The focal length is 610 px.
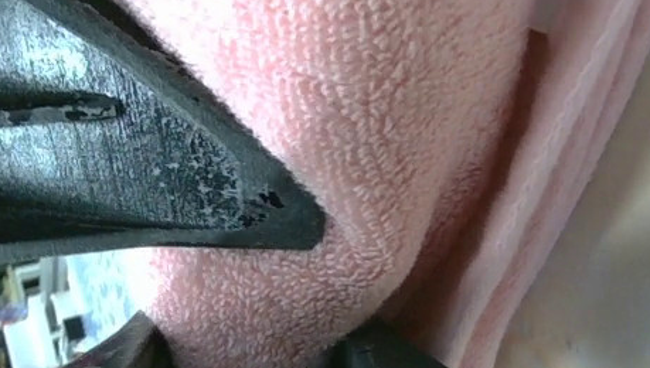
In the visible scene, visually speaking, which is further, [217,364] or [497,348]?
[497,348]

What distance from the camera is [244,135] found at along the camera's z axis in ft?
0.276

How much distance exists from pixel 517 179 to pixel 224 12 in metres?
0.056

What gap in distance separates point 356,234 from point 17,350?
3.397 ft

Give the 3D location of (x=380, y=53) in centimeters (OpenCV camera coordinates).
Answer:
(0.7, -1.6, 7.8)

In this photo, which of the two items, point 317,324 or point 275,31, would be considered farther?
point 317,324

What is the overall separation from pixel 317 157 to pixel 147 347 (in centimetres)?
4.4

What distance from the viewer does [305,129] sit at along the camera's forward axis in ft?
0.270

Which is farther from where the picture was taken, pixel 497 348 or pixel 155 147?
pixel 497 348

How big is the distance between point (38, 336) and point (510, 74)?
1.022 m

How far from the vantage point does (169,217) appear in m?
0.092

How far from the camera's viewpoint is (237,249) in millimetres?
97

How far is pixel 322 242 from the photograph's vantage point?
9.4cm

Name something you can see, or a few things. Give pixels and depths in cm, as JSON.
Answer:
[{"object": "pink terry", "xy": [347, 96], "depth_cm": 8.0}]

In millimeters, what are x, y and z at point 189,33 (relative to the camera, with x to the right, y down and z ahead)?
(-18, -19, 78)

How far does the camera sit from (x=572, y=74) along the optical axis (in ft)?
0.310

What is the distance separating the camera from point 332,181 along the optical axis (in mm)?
87

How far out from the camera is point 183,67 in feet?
0.266
